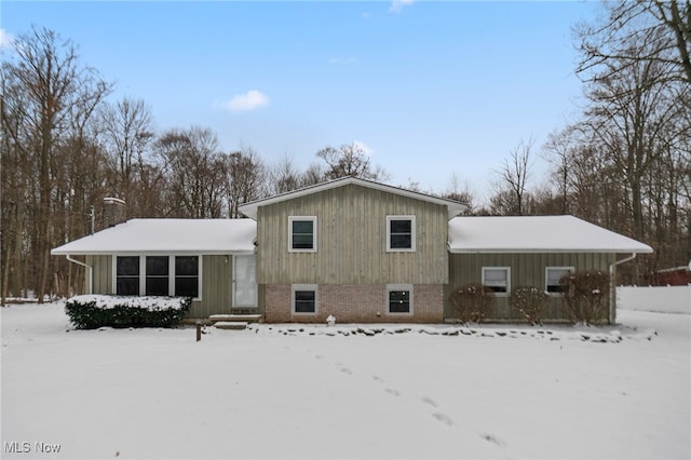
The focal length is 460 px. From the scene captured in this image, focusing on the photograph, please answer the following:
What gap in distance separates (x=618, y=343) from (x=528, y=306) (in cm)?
297

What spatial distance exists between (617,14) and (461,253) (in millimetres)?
8085

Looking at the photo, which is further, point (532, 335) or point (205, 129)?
point (205, 129)

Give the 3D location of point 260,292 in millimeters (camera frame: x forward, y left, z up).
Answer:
(16234, 2964, -2171)

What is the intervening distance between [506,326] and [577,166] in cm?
2299

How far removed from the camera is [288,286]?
1583 centimetres

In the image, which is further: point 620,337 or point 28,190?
point 28,190

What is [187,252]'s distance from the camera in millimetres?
16109

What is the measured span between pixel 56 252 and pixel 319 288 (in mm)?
8963

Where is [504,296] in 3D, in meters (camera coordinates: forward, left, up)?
(15.88, -5.45, -2.27)

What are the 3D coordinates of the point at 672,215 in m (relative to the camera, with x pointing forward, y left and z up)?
(29.45, -20.72, 0.92)

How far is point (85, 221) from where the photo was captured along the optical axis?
29.6m

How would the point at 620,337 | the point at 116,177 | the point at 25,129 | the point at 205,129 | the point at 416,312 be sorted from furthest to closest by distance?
the point at 205,129 → the point at 116,177 → the point at 25,129 → the point at 416,312 → the point at 620,337

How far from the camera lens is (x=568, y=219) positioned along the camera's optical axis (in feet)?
60.5

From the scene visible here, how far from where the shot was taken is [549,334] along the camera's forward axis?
13.2m

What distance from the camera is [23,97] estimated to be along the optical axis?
25.6 metres

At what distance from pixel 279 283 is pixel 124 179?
72.7 ft

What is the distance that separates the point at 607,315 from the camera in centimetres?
1562

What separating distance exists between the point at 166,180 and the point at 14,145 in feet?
34.7

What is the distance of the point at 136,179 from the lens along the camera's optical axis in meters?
34.1

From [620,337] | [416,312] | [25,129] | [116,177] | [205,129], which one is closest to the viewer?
[620,337]

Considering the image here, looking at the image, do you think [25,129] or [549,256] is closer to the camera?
[549,256]

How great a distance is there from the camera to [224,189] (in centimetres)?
3606
